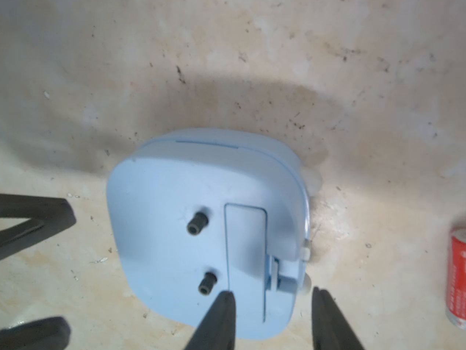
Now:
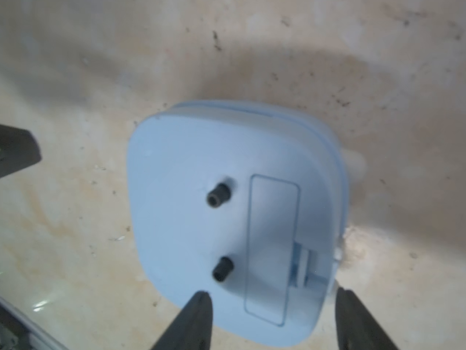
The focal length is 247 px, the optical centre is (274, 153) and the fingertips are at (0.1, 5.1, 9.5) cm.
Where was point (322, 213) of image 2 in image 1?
[288, 231]
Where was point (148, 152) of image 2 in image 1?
[126, 189]
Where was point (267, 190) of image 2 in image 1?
[239, 216]
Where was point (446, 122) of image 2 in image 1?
[383, 137]
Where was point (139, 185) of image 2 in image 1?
[121, 218]
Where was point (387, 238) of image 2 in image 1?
[346, 233]
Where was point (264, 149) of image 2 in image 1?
[233, 181]
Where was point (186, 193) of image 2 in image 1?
[167, 223]
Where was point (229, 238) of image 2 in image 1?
[210, 257]
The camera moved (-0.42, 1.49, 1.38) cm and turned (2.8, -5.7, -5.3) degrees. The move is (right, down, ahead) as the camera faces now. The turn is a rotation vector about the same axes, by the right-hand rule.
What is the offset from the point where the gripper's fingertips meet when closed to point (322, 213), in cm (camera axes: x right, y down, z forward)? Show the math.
In image 1: (288, 231)
Lens distortion: small, but non-square pixels can throw off triangulation
Depth ≈ 7.9 cm
Right of the camera = (x − centre x) × depth ÷ focal length = (322 − 274) × 7.9 ÷ 247 = 1.5 cm
Down from the camera = (y − centre y) × depth ÷ focal length = (213 − 153) × 7.9 ÷ 247 = 1.9 cm
From the fingertips = (right, down, depth) − fingertips = (1.5, 1.9, 7.9) − (0.1, 5.1, 9.5) = (1.4, -3.2, -1.6) cm
Between the fingers? no
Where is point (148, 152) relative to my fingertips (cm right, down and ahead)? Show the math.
In image 1: (126, 189)
Lens distortion: small, but non-square pixels can throw off triangulation
Depth ≈ 9.6 cm
Right of the camera = (x − centre x) × depth ÷ focal length = (148 − 274) × 9.6 ÷ 247 = -4.9 cm
Down from the camera = (y − centre y) × depth ÷ focal length = (152 − 153) × 9.6 ÷ 247 = 0.0 cm
From the fingertips = (right, down, depth) − fingertips = (-4.9, 0.0, 9.6) − (0.1, 5.1, 9.5) = (-5.0, -5.1, 0.1) cm
Between the fingers? no
